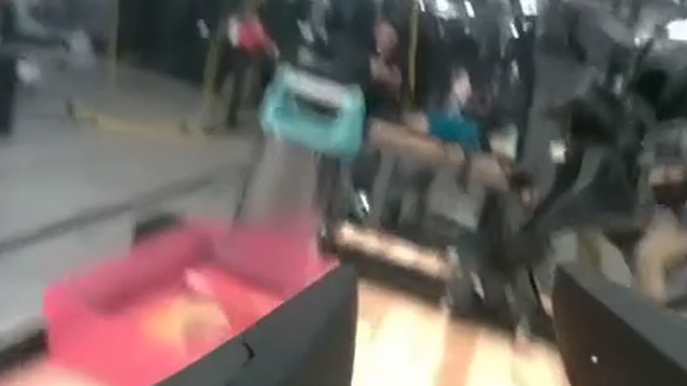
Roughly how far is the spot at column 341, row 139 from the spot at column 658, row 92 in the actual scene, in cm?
35.0
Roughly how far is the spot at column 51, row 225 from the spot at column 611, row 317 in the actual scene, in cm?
295.7
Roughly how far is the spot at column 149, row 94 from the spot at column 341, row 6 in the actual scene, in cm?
189.8
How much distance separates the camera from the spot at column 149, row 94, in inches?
200.0
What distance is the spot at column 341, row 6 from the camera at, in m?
4.362
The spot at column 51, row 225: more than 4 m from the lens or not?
no
